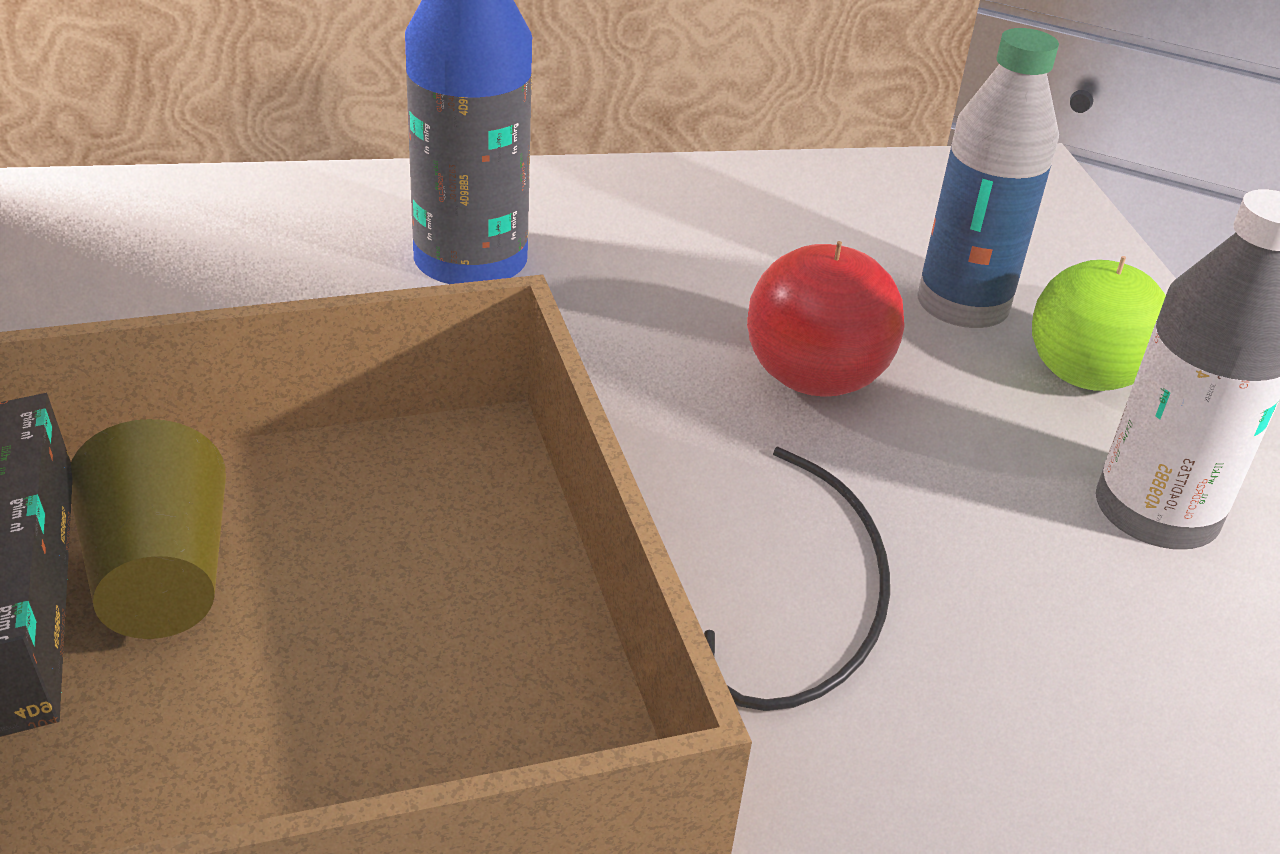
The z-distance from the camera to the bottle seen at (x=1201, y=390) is 63 centimetres.
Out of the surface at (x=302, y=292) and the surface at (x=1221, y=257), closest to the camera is the surface at (x=1221, y=257).
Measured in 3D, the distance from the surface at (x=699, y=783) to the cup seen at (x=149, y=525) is 25 centimetres.
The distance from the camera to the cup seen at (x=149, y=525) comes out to 57 centimetres.
